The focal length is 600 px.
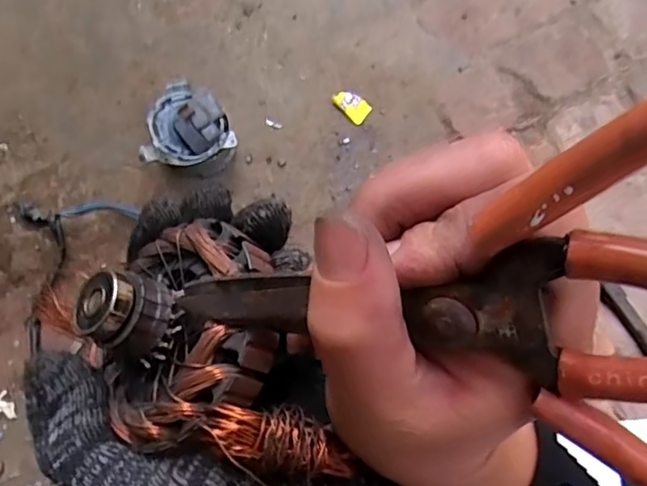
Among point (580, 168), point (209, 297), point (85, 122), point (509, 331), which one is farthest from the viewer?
point (85, 122)

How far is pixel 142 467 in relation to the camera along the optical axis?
0.189 m

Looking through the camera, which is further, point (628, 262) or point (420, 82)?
point (420, 82)

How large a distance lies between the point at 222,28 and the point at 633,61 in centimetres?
60.2

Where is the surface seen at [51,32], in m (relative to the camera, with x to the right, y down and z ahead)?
(-0.408, -0.317, 0.899)

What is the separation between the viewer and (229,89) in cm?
86.7

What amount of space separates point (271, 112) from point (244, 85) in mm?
61

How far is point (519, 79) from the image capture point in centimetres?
86.1

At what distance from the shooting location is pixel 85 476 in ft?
0.615

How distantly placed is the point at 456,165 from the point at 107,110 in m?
0.822

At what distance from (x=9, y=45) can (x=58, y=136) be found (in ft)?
0.577

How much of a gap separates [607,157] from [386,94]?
2.584 feet

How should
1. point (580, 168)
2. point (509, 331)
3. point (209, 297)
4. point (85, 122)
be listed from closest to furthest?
1. point (580, 168)
2. point (509, 331)
3. point (209, 297)
4. point (85, 122)

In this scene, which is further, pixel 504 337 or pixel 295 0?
pixel 295 0

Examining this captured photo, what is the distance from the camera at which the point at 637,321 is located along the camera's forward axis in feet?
2.483

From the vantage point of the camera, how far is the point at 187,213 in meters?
0.224

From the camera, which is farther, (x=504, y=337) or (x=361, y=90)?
(x=361, y=90)

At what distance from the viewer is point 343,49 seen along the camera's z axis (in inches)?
34.83

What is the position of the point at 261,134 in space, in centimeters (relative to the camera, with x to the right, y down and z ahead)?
(-8.8, -15.3, 84.7)

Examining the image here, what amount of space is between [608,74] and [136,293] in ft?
2.794

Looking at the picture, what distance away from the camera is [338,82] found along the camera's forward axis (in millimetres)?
870

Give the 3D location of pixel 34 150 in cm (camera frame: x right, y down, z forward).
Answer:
(-41.0, -13.1, 84.9)

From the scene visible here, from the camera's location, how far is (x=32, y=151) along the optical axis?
0.849 meters
